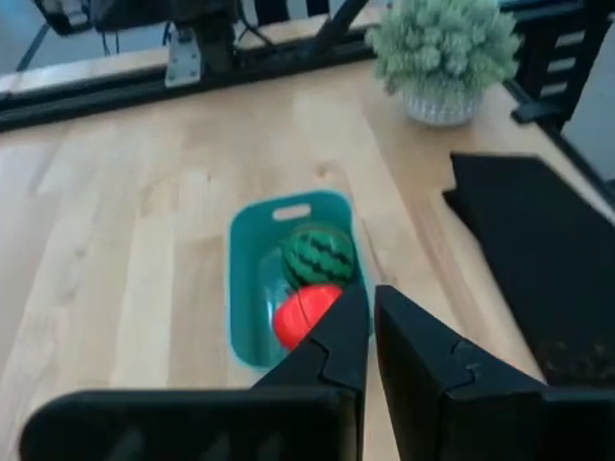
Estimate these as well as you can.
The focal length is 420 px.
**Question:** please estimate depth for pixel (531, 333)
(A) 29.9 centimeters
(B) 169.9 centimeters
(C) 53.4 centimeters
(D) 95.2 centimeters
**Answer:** (A)

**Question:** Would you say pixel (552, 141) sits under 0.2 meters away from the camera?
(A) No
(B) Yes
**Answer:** (A)

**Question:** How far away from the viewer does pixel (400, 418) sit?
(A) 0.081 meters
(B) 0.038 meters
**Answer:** (A)

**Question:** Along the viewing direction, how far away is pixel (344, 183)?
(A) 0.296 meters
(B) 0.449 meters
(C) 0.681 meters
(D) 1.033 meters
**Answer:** (B)

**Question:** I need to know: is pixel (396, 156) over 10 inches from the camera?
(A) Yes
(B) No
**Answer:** (A)

